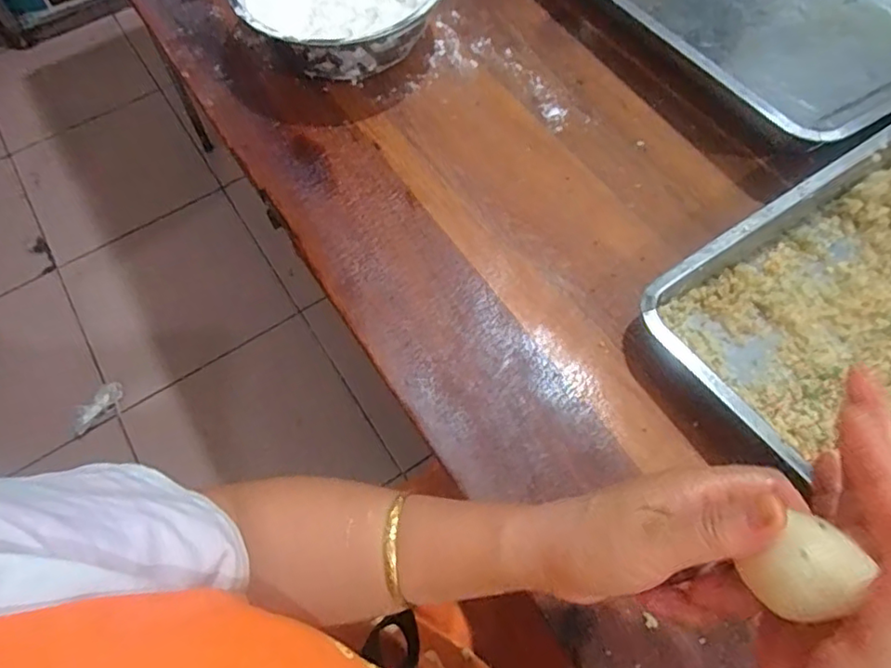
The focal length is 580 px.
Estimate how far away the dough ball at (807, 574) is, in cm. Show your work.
Opposite edges: (774, 538), (850, 614)
Physical span ≈ 4.5 cm
Span in pixels = √((850 − 774)² + (614 − 538)²) = 107 px
Depth = focal length × physical span / span in pixels = 580 × 4.5 / 107 = 24.4 cm
